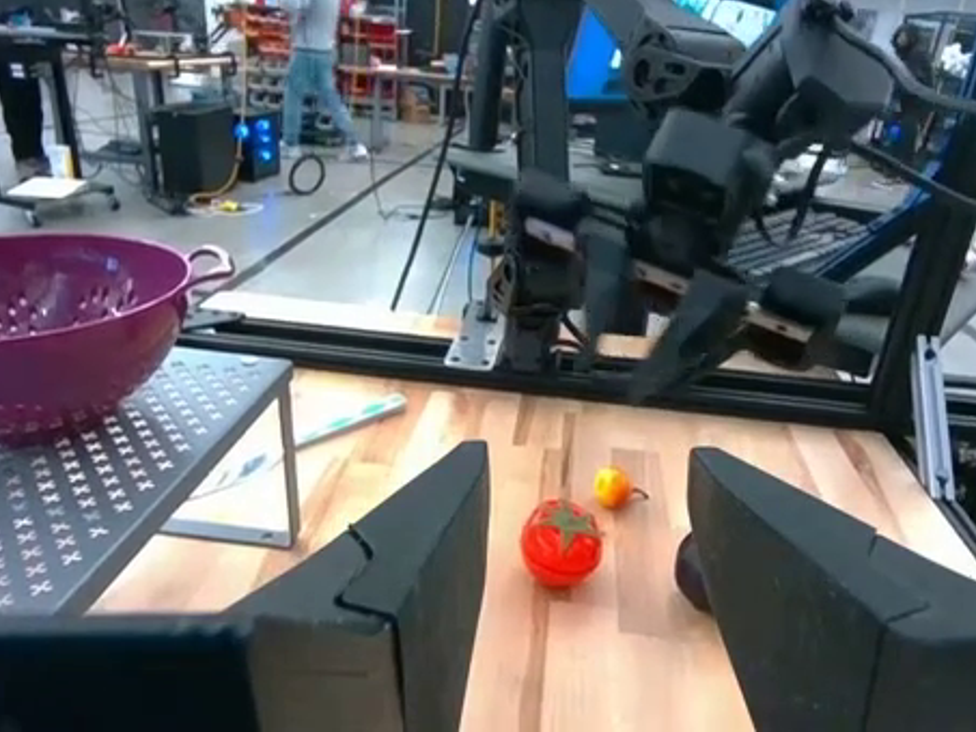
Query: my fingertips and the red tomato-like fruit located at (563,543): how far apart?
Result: Approximately 344 millimeters.
